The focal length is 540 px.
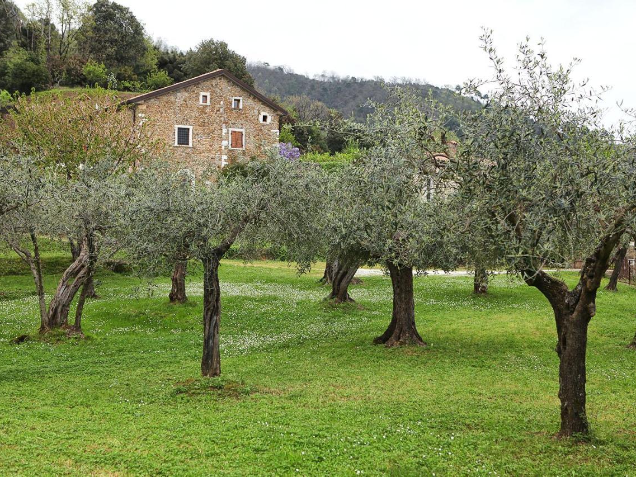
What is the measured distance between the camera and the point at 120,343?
61.2 feet

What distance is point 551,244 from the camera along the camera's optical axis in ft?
25.3

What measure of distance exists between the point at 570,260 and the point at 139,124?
3270 centimetres

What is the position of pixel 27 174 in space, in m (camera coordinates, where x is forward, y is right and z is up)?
(16.84, -9.03, 1.98)

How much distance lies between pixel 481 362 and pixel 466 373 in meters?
1.43

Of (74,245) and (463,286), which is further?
(463,286)

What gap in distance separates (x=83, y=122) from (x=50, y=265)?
9939 mm

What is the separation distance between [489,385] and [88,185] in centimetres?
1535

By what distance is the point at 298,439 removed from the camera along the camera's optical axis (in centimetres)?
965

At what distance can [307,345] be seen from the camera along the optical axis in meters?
18.8

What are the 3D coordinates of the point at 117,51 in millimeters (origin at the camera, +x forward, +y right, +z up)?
(71216, -26390, 24639)

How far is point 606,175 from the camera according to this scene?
7.89 metres

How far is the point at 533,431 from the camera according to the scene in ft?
33.0

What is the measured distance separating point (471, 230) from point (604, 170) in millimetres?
2179

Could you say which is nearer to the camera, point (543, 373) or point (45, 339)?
point (543, 373)

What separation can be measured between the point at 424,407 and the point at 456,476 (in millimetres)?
3606

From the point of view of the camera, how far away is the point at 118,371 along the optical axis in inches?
598

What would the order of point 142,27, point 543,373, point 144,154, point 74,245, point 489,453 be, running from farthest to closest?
point 142,27 > point 144,154 > point 74,245 > point 543,373 > point 489,453

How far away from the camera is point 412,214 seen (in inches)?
416

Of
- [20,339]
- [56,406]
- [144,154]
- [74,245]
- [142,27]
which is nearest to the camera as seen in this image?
[56,406]

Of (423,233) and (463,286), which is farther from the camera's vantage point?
(463,286)

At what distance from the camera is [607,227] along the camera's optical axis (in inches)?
320

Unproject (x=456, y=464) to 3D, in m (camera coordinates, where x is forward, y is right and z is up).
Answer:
(8.55, 2.22, -3.63)
